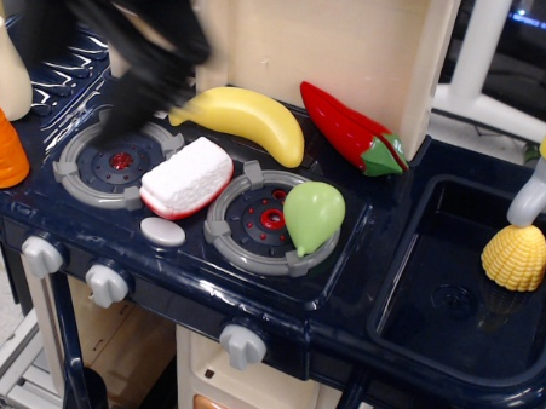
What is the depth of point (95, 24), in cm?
28.4
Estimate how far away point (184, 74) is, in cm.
26.2
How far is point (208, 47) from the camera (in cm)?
26.1
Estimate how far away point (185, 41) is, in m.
0.259
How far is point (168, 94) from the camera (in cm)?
26.9
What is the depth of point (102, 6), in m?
0.281
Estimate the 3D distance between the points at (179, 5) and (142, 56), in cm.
2.3
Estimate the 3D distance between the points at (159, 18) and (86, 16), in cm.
4.0
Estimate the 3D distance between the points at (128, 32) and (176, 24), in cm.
2.5
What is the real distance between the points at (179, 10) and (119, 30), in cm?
2.6
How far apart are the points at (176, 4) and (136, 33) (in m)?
0.021
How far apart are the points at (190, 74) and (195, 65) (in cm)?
0.8
